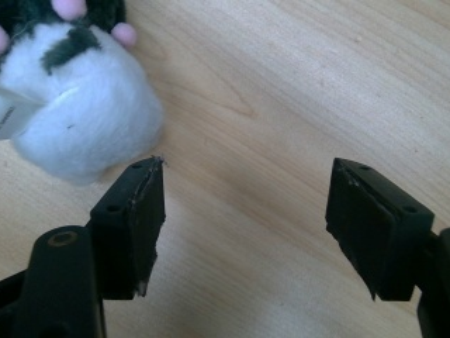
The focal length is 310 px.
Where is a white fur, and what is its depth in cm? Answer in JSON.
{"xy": [94, 128], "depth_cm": 9.6}
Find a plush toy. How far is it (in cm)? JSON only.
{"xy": [42, 45], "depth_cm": 9.3}
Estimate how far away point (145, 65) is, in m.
0.142
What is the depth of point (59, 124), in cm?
9.1
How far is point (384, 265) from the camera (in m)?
0.072
